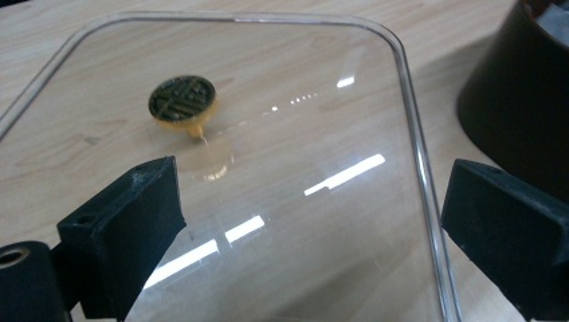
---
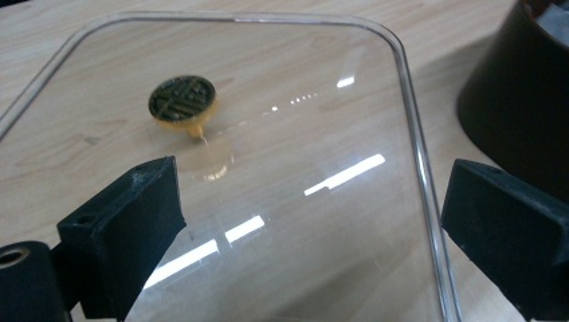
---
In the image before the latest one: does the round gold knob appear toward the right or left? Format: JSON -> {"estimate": "left"}
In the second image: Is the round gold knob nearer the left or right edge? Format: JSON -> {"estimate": "left"}
